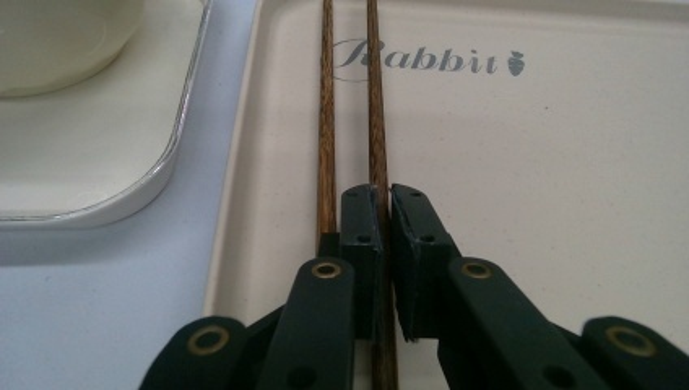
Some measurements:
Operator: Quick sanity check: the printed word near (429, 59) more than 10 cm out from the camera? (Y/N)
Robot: Y
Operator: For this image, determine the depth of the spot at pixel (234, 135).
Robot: 11.6 cm
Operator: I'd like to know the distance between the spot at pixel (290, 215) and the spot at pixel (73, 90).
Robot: 10.2 cm
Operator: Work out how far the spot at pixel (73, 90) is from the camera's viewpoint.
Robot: 13.6 cm
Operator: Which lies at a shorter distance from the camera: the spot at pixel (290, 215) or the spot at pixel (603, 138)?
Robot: The spot at pixel (290, 215)
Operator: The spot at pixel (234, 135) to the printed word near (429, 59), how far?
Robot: 10.4 cm
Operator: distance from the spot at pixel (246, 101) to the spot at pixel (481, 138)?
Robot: 9.4 cm
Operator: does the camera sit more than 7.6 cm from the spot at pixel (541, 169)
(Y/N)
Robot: Y
